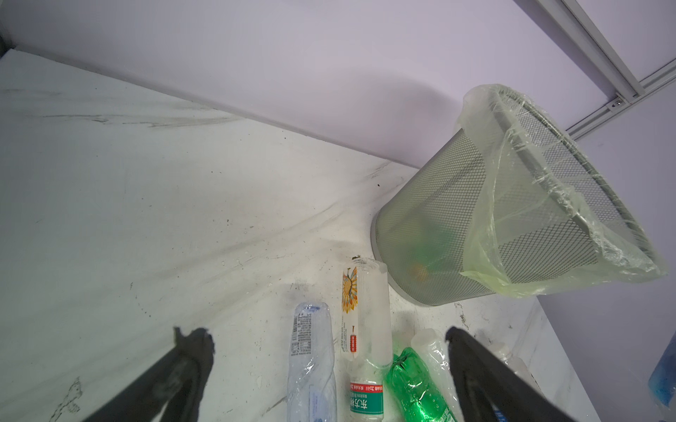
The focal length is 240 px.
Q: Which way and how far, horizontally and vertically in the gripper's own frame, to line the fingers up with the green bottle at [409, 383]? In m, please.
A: 0.104 metres right, 0.256 metres down.
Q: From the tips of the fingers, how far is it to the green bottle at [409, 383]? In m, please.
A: 0.302 metres.
